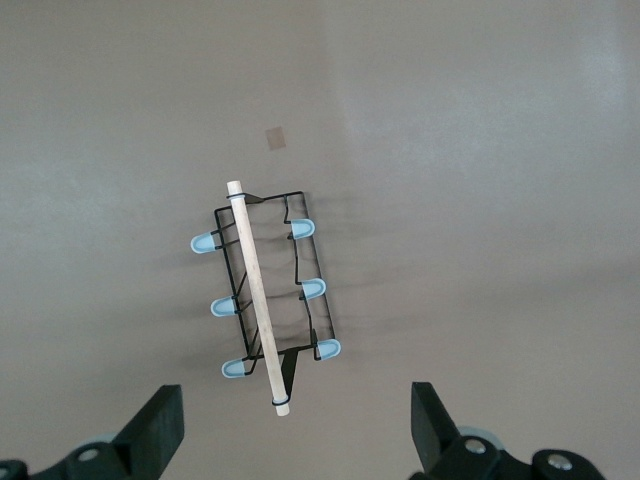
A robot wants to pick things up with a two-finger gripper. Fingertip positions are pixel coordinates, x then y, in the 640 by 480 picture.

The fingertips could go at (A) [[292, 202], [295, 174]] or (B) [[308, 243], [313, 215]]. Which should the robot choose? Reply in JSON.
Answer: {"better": "B", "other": "misses"}

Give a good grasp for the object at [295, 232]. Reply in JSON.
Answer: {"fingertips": [[303, 211], [303, 245]]}

